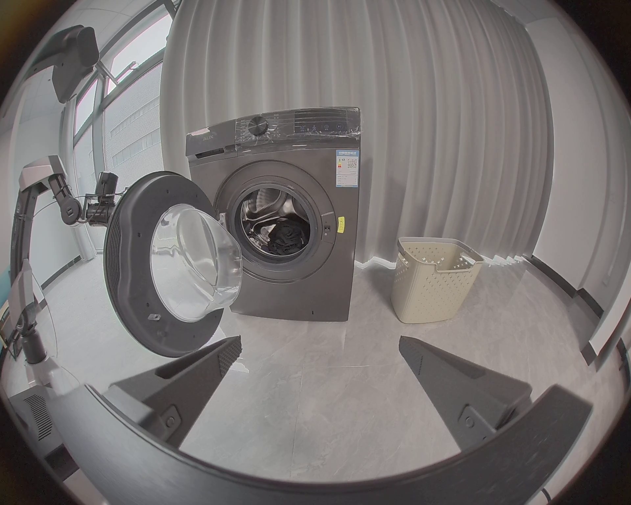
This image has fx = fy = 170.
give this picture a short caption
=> robot gripper facing an open front-load washer
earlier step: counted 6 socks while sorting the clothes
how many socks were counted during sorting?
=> 6 socks
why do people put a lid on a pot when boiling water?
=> the lid traps heat so the water boils faster.
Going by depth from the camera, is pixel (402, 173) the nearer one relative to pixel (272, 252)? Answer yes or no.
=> no
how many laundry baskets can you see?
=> just one
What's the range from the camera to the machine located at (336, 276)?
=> approx. 25.5 in
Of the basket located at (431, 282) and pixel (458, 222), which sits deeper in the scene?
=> pixel (458, 222)
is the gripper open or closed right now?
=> the gripper is open, with its two jaws spread wide apart.
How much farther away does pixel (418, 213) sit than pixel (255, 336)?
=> approx. 13.1 in
